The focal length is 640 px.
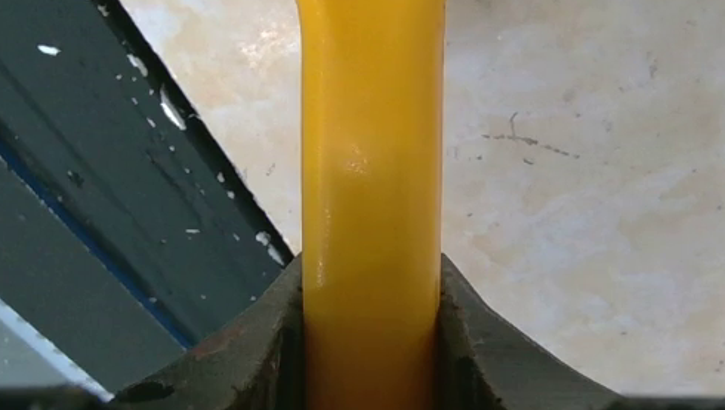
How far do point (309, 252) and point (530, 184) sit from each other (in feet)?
0.435

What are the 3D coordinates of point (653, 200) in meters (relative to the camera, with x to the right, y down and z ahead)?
(0.099, -0.002, 0.212)

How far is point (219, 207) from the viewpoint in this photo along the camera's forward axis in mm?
229

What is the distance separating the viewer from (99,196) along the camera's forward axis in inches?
9.04

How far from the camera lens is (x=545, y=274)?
0.239m

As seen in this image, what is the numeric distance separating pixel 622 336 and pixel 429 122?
0.203m

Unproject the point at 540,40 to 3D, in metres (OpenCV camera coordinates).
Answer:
(0.051, -0.047, 0.178)

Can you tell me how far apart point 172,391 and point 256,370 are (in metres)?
0.011

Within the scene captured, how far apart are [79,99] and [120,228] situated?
0.054 metres

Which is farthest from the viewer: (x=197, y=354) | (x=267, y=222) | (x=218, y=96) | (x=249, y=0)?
(x=267, y=222)

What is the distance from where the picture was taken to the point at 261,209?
0.232m

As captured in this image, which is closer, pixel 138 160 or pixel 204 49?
pixel 204 49

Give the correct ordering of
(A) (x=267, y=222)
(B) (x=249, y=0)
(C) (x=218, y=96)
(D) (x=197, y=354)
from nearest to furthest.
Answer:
1. (D) (x=197, y=354)
2. (B) (x=249, y=0)
3. (C) (x=218, y=96)
4. (A) (x=267, y=222)

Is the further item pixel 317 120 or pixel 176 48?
pixel 176 48

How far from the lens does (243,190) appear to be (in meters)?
0.226

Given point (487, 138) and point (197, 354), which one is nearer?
point (197, 354)

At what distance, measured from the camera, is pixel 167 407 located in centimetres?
6.7

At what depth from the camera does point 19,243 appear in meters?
0.242

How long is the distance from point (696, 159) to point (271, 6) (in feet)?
0.463

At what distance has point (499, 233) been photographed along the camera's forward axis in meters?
0.228

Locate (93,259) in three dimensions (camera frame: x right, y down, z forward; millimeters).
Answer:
(-100, 20, 245)

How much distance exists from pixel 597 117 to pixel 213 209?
0.437ft

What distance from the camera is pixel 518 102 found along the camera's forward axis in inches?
7.58
